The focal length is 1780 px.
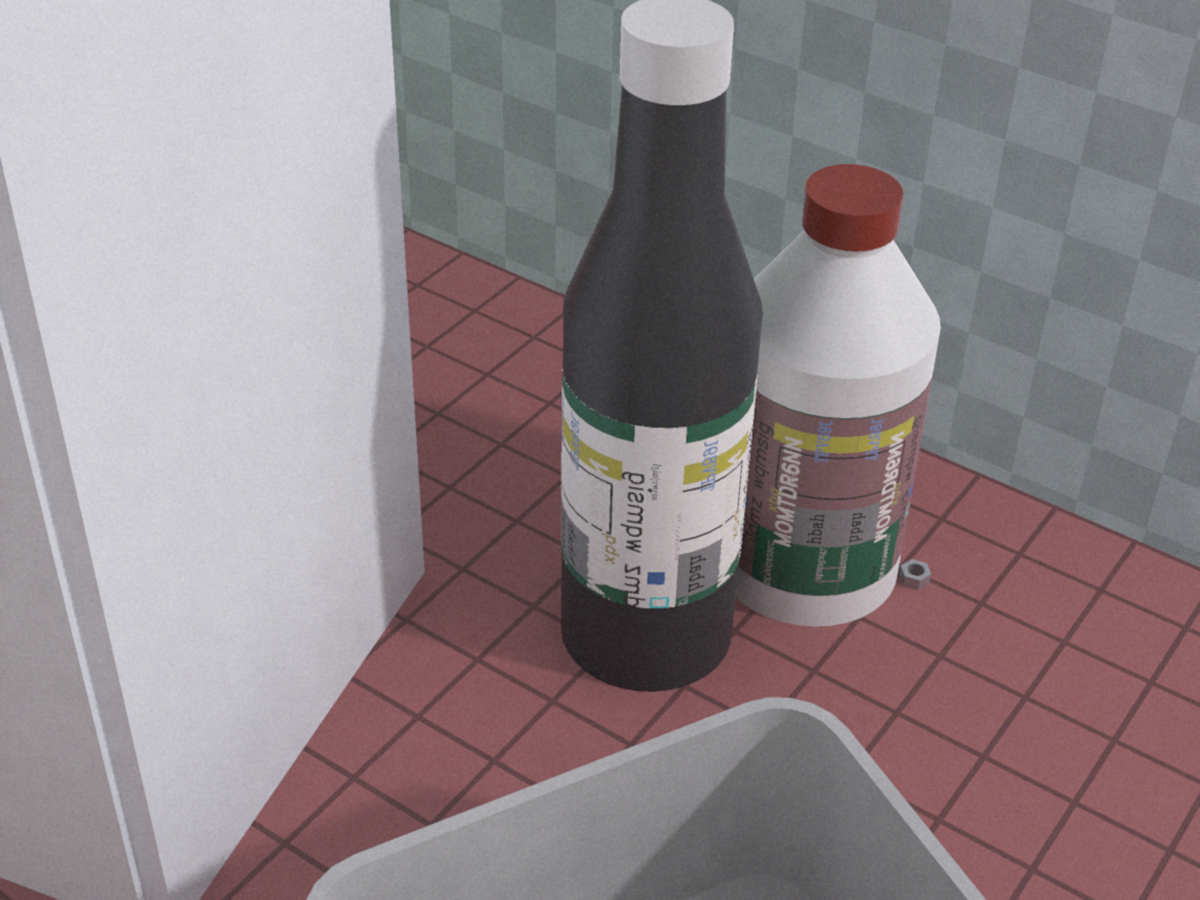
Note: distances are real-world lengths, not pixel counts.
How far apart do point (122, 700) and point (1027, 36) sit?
553mm

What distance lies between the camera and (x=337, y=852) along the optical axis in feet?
1.795

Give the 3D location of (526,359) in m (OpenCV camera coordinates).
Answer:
(-0.031, -0.038, 0.740)

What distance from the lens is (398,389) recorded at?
57.7 centimetres

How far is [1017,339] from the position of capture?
3.029ft

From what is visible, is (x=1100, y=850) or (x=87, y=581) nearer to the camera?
(x=87, y=581)

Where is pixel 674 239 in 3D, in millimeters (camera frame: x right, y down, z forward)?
(21, -59, 498)

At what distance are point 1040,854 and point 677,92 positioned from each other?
26.1cm

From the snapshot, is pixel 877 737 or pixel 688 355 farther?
pixel 877 737

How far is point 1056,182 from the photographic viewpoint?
86.0 cm

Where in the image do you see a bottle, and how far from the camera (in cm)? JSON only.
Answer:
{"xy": [836, 407], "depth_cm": 56.2}

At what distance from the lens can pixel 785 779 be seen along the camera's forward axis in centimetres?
51.1

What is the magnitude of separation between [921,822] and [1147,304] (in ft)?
1.554

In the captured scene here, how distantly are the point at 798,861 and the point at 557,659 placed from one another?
12.0cm

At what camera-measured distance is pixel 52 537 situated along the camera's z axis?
0.423 m

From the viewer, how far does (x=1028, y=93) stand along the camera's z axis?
844mm

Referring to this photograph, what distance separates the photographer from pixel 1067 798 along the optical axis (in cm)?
56.9
